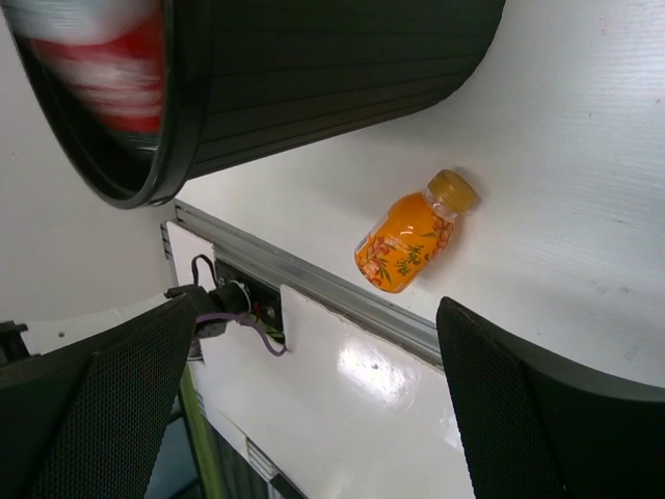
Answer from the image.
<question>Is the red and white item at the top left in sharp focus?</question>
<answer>No, it's blurry.</answer>
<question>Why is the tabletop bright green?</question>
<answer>The tabletop isn't green; it's whitish.</answer>
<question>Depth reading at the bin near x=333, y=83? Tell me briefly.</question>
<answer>The camera is separated from the bin near x=333, y=83 by 8.0 inches.</answer>
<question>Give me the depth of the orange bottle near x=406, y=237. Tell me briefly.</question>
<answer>Looking through the camera, the orange bottle near x=406, y=237 is about 13.9 inches away.</answer>
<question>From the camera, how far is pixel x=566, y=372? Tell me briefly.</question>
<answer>Measured from the camera, pixel x=566, y=372 is 3.1 inches away.</answer>
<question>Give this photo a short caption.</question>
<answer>Small bottle lying beside a black container</answer>
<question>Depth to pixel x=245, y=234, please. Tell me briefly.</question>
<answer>The distance between the lens and pixel x=245, y=234 is 26.6 inches.</answer>
